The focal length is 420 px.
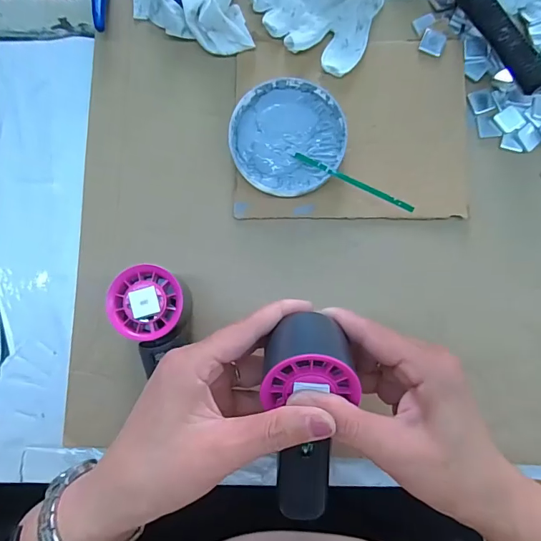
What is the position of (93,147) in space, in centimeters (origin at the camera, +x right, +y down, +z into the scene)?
(-16.2, -11.2, 38.2)

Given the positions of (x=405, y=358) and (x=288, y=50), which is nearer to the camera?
(x=405, y=358)

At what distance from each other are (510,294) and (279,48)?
0.989ft

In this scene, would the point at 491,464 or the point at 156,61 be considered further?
the point at 156,61

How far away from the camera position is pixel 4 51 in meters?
0.395

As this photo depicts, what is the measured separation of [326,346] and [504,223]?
22.2 cm

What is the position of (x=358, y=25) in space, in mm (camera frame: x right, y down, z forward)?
(81, -225, 384)

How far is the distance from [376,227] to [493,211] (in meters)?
0.103

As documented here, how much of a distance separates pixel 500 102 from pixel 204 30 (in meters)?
0.275

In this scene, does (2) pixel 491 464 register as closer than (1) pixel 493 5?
Yes

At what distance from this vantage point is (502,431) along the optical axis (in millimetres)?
350

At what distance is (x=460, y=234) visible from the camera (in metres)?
0.365

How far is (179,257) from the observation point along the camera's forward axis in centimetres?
37.1

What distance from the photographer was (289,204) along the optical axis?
1.222 feet

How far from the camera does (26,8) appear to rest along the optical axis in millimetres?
400

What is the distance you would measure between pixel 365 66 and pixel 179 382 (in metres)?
0.321

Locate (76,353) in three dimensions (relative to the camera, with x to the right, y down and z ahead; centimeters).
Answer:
(-16.9, 7.2, 36.3)

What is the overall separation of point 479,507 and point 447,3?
1.357 feet

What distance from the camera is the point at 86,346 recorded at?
14.39 inches

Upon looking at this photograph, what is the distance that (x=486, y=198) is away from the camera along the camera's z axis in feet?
1.201

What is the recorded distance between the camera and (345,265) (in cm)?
37.3
